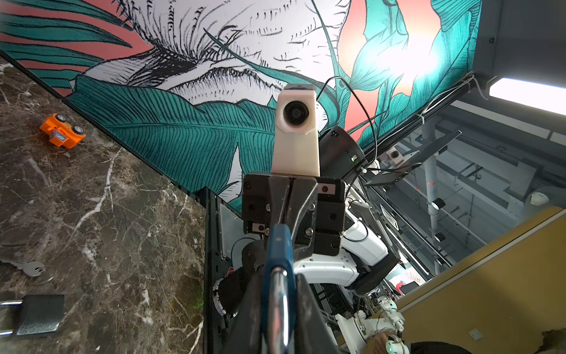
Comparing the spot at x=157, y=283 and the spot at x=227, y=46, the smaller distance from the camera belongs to the spot at x=157, y=283.
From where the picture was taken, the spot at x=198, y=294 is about 36 cm away.
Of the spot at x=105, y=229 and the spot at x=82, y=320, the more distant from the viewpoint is the spot at x=105, y=229.
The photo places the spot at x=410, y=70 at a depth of 60 cm.
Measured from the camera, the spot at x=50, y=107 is 32 cm away.
